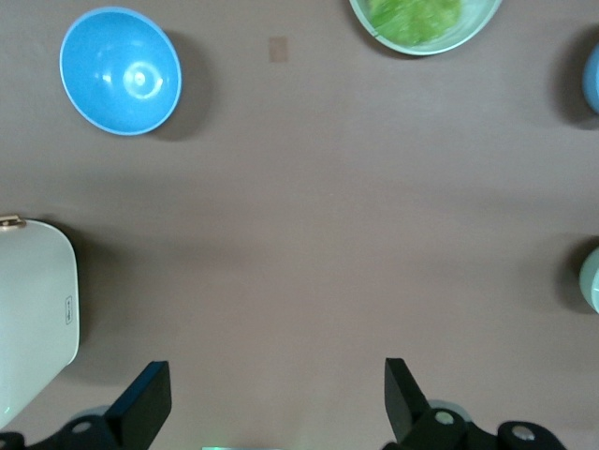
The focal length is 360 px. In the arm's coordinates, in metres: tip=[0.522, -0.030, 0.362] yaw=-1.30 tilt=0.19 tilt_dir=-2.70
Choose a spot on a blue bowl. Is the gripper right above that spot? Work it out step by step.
Blue bowl: pixel (119, 61)
Where the gripper would land: (286, 202)
Gap right in the image: about -0.202 m
Gap up in the image: about 0.186 m
Image right, in the arm's axes = (cos(yaw), sin(yaw)) = (cos(-1.30), sin(-1.30)) = (0.267, -0.964)
Image up, in the arm's axes = (-sin(yaw), cos(yaw)) = (0.964, 0.267)
Move = gap right * image right + gap up * image up = -0.202 * (0.267, -0.964) + 0.186 * (0.964, 0.267) = (0.125, 0.244) m
Target = tip + move = (0.522, -0.030) + (0.125, 0.244) = (0.647, 0.214) m
Distance to move = sqrt(0.125^2 + 0.244^2) = 0.274 m
Lined up (within 0.02 m)? 0.274 >= 0.02, so no
